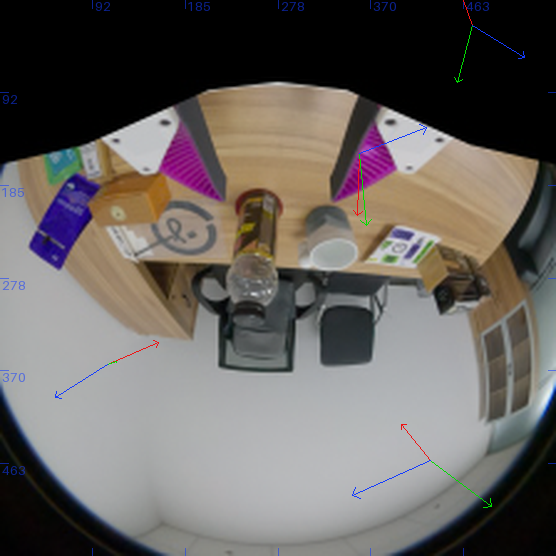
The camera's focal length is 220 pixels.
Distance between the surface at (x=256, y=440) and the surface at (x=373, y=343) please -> 1043 mm.
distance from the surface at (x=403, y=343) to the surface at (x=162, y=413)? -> 2010 mm.
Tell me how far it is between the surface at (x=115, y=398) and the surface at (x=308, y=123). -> 1528 mm.
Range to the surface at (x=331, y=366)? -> 1278 mm.
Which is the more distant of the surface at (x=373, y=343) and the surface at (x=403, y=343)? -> The surface at (x=403, y=343).
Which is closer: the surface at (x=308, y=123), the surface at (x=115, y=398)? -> The surface at (x=308, y=123).
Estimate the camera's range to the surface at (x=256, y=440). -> 1167 mm.
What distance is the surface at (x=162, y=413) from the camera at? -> 1173 mm.
